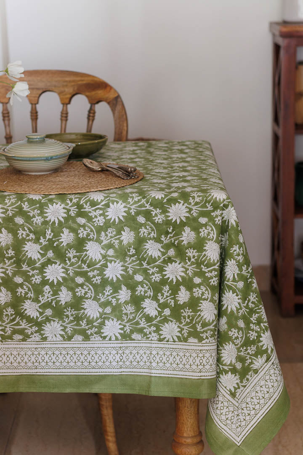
[request] Could you figure out which of the chair spindle seen at (x=33, y=118) and the green ceramic bowl seen at (x=81, y=143) is farther away? Tell me briefly.
[reply] The chair spindle, by depth.
[request] Please report the distance between the lens and the metal spoon seen at (x=104, y=168). Answer in a sentence.
[reply] I'd say 7.3 feet.
[request] What's the real length of the green ceramic bowl seen at (x=81, y=143), longest dimension? Answer in a sentence.
[reply] I'd put the green ceramic bowl seen at (x=81, y=143) at 0.6 feet.
[request] Whats the length of the bowl lid
Tell me briefly.
[reply] 0.6 feet end to end.
[request] Estimate how far from the lens the bowl lid is. Answer in a sentence.
[reply] That's 7.1 feet.
